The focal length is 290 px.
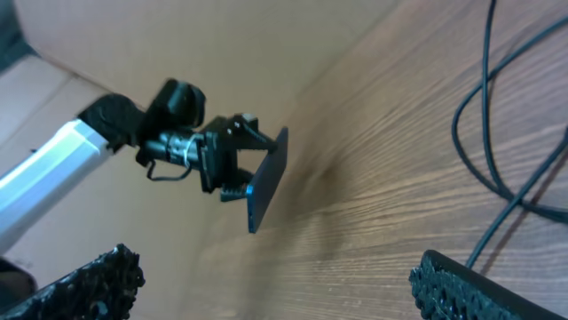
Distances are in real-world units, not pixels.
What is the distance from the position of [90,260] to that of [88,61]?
2.023 ft

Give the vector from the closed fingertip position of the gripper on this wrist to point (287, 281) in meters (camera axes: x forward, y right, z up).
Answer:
(0.355, 0.009, -0.157)

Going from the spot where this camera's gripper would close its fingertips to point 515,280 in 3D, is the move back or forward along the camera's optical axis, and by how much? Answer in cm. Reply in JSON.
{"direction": "forward", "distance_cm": 10.7}

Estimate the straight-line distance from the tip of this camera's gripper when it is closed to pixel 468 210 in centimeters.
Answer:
22.7

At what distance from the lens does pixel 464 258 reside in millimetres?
237

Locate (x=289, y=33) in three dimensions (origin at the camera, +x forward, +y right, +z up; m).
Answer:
(0.641, 0.018, 0.279)

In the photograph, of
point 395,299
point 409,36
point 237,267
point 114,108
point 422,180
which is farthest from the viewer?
point 237,267

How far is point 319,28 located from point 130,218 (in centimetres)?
83.4

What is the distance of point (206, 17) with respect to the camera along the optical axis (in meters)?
0.66

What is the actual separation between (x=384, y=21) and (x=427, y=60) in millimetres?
198

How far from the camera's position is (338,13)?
57.7cm

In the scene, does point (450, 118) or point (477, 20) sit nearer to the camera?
point (450, 118)

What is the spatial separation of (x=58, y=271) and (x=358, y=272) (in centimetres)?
89.8

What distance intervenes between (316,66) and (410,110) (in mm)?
375

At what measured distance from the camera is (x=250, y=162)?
0.92m

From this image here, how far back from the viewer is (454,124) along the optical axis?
0.30m

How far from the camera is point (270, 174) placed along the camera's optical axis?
0.38 metres

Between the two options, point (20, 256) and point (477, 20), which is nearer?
point (477, 20)

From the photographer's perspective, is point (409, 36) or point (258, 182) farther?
point (409, 36)

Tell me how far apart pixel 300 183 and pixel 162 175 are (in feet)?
2.25

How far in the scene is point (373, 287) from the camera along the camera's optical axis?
11.98 inches

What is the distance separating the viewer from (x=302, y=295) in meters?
0.40

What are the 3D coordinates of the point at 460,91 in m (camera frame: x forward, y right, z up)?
(0.313, 0.196, 0.074)

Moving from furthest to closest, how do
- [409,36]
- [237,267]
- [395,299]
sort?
[237,267] > [409,36] > [395,299]

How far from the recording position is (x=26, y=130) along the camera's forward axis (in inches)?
34.16

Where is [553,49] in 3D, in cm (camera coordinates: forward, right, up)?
(24.7, 23.4, 9.4)

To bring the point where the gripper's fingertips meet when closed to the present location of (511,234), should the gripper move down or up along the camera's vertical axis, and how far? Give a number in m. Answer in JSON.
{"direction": "down", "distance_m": 0.022}
